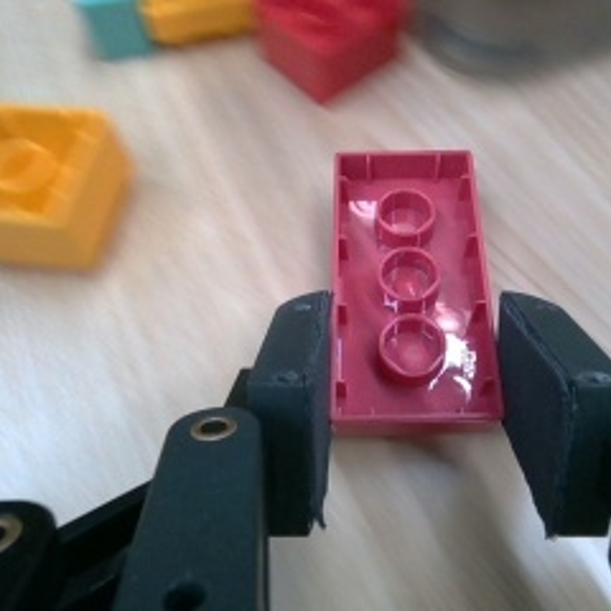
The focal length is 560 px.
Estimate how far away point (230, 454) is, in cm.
6.1
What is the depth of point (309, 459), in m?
0.072
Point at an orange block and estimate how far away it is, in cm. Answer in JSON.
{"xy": [21, 197], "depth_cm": 11.9}
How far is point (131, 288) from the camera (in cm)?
12.9
